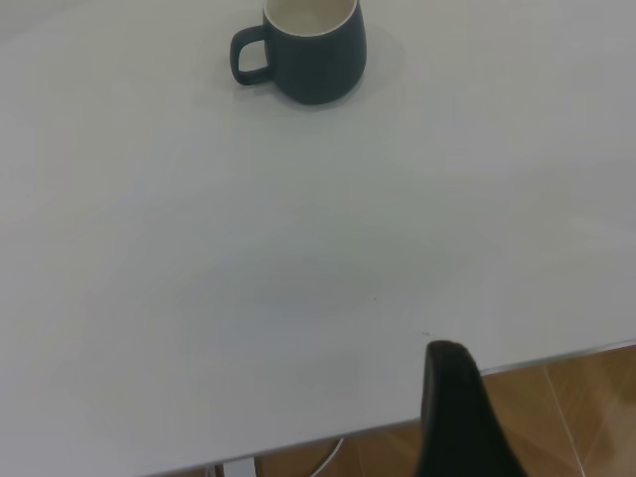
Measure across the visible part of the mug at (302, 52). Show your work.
True size ≈ 12.2 cm
Edges: (231, 52), (366, 52)
Apparent size = 366 - 231 = 135 px
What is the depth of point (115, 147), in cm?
56.3
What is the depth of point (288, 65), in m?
0.528
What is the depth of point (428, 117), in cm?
55.4
